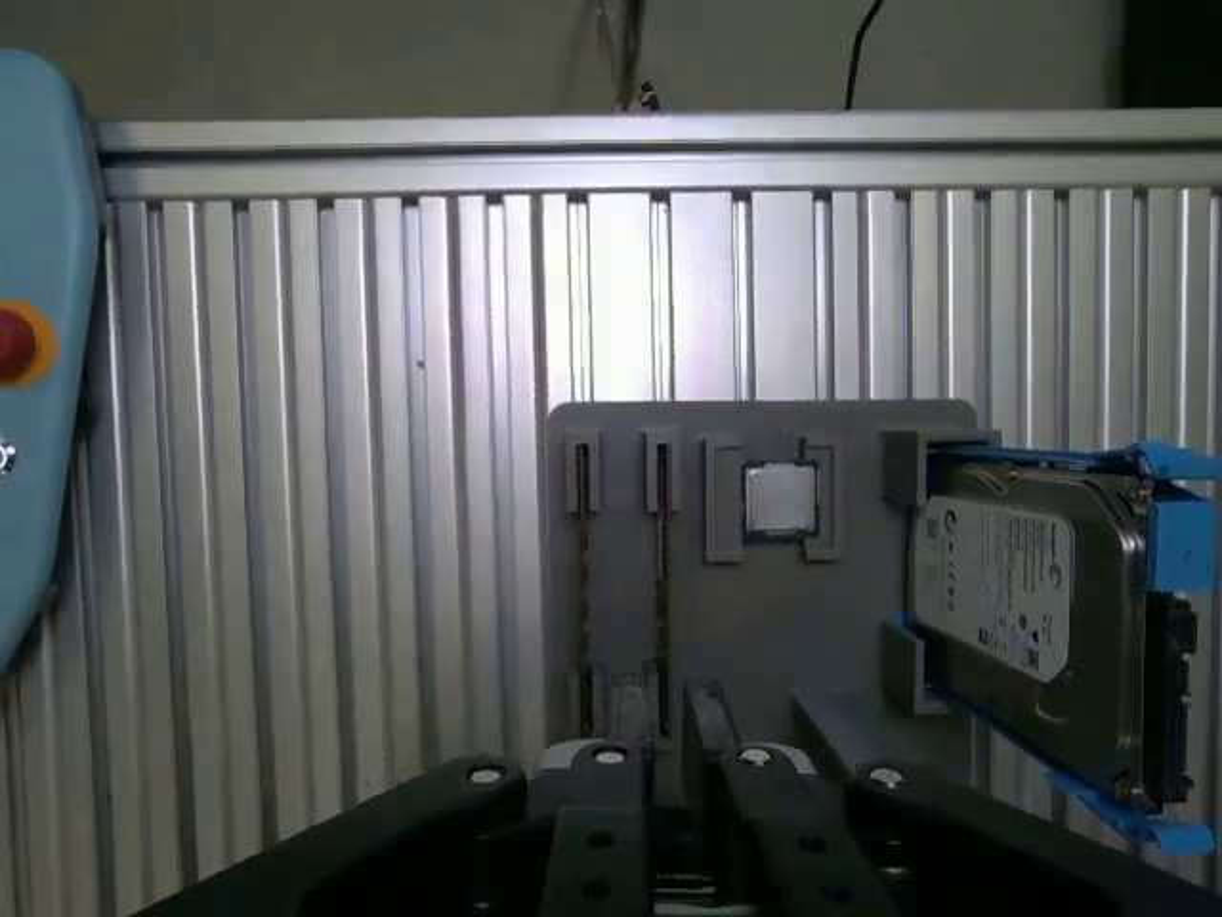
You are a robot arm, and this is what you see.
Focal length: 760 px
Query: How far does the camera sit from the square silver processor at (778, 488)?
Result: About 34.8 centimetres.
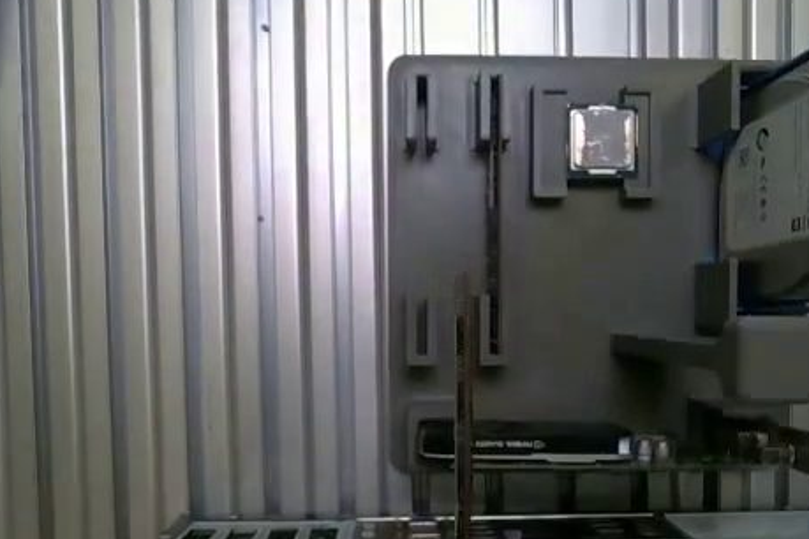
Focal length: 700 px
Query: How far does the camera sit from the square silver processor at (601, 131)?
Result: About 34.4 centimetres.
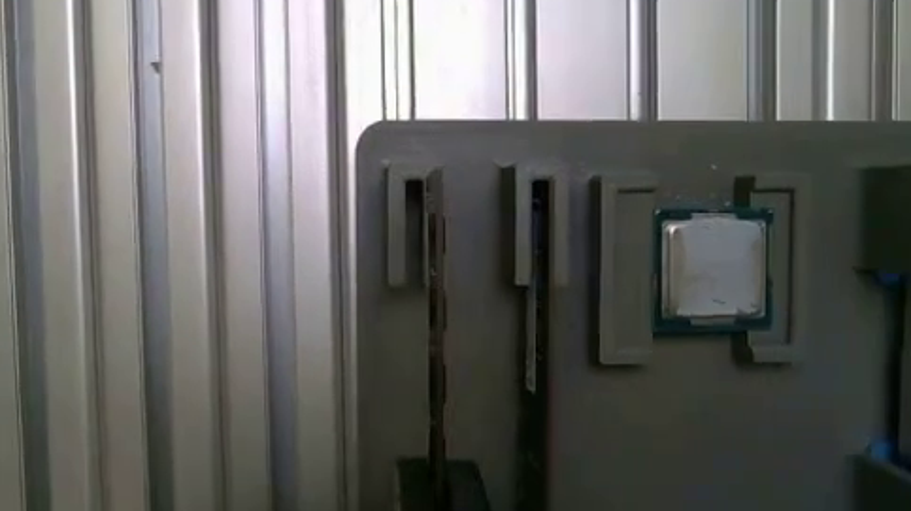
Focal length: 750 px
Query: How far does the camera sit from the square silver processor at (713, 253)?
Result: About 22.0 centimetres.
